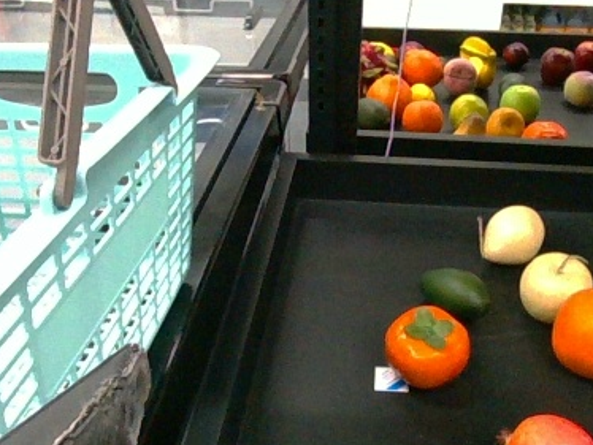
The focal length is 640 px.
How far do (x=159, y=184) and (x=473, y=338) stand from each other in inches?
16.95

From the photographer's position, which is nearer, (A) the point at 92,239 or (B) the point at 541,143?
(A) the point at 92,239

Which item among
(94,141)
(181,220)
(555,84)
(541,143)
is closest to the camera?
(94,141)

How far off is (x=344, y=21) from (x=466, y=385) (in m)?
0.544

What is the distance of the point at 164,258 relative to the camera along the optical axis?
47.5 cm

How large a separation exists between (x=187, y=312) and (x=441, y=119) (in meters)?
0.837

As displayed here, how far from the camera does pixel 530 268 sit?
74.7cm

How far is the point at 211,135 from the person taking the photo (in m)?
0.848

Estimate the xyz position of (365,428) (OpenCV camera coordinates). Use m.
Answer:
(0.067, 0.199, 0.601)

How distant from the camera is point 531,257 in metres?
0.829

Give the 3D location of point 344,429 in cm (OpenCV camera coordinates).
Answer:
(4.7, 19.9, 60.0)

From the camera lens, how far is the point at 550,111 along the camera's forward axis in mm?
1371

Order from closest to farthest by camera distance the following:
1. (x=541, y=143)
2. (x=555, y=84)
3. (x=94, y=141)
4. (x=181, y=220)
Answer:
(x=94, y=141) < (x=181, y=220) < (x=541, y=143) < (x=555, y=84)

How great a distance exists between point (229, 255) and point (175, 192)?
0.603 ft

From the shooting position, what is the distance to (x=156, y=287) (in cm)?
46.5

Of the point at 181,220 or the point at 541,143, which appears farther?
the point at 541,143

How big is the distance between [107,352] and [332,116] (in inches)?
25.54

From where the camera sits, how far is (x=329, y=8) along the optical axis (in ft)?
2.918

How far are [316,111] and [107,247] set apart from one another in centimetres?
65.1

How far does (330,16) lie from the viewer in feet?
2.933

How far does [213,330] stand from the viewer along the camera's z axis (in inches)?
23.29

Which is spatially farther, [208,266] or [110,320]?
[208,266]

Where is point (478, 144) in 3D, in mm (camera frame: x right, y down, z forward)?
(304, -130, 1041)
